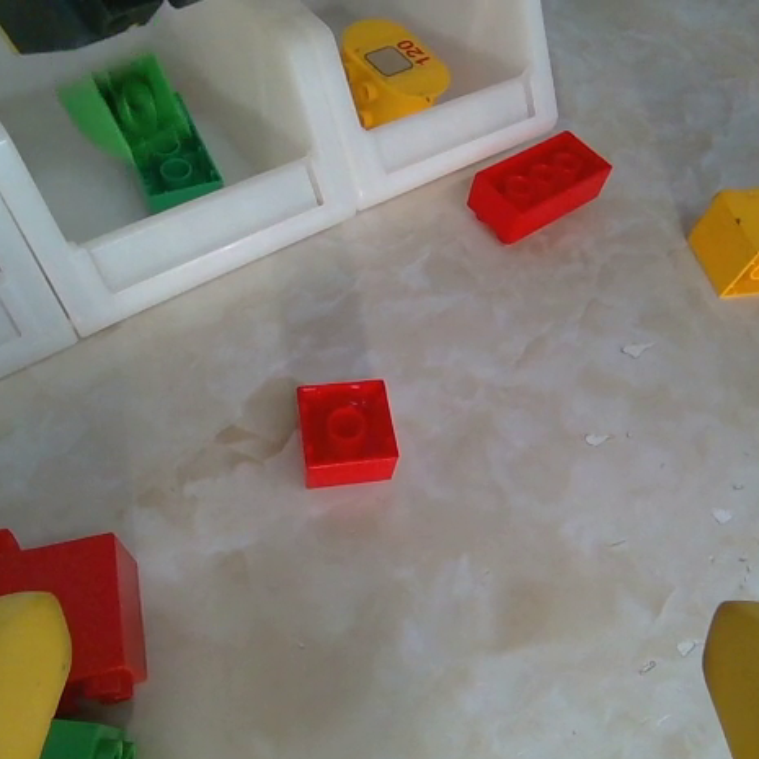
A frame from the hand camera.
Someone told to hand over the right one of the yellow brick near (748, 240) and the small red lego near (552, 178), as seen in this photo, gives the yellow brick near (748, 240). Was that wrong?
no
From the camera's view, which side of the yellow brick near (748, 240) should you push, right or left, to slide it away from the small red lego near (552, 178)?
left
